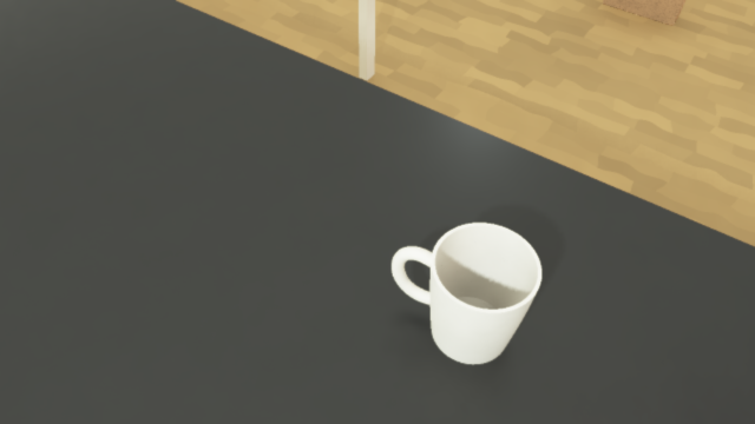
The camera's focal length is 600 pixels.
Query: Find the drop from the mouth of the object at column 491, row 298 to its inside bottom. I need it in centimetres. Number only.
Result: 9
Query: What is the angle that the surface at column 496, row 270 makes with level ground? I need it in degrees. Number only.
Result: 85
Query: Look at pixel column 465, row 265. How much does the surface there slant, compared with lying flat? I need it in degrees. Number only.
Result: 85
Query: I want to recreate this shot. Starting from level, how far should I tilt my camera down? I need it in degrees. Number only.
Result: 50
